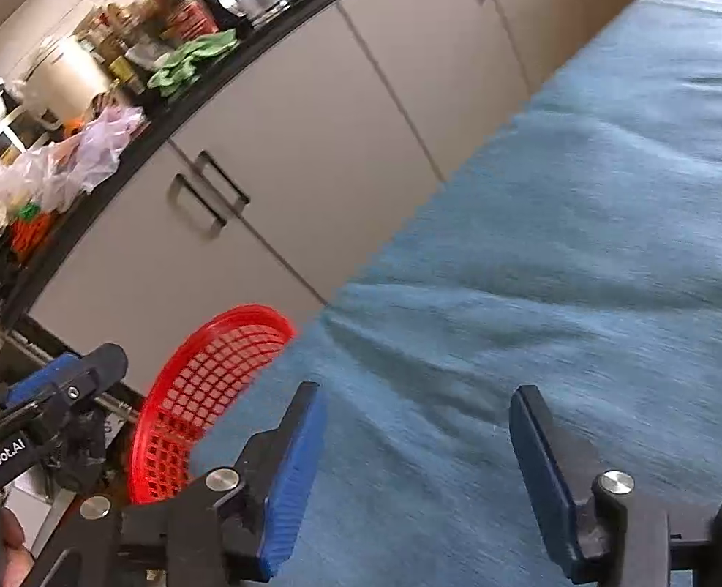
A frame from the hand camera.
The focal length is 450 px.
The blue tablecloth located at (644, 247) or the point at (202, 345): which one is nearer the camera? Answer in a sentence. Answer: Comparing the blue tablecloth located at (644, 247) with the point at (202, 345), the nearer to the camera is the blue tablecloth located at (644, 247).
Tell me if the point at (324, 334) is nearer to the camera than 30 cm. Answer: yes
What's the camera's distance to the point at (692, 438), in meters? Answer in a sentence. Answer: The point at (692, 438) appears at a camera distance of 0.098 m.
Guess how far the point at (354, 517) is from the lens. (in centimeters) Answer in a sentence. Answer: The point at (354, 517) has a depth from the camera of 14.5 cm.
